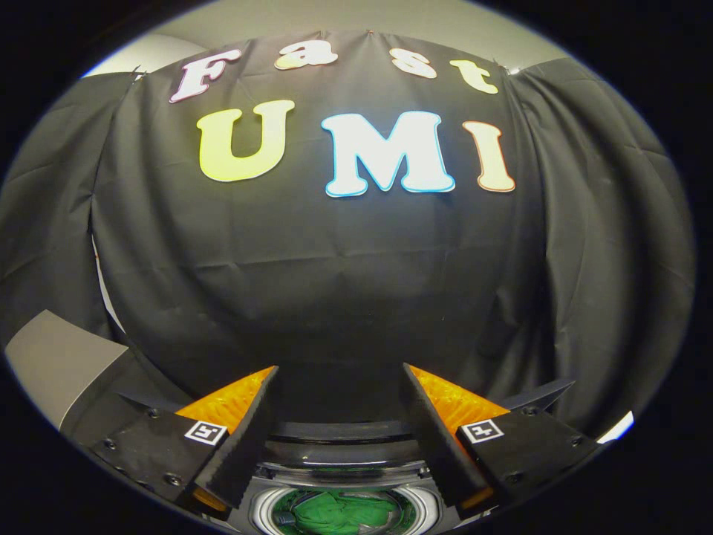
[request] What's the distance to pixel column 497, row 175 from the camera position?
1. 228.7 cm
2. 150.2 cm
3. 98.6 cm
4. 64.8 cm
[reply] 4
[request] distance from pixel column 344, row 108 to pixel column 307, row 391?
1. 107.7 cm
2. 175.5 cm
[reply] 1
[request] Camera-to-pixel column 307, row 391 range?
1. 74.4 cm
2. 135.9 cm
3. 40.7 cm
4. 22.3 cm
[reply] 1
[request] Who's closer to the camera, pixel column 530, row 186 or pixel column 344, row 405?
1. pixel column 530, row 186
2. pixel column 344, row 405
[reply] 1
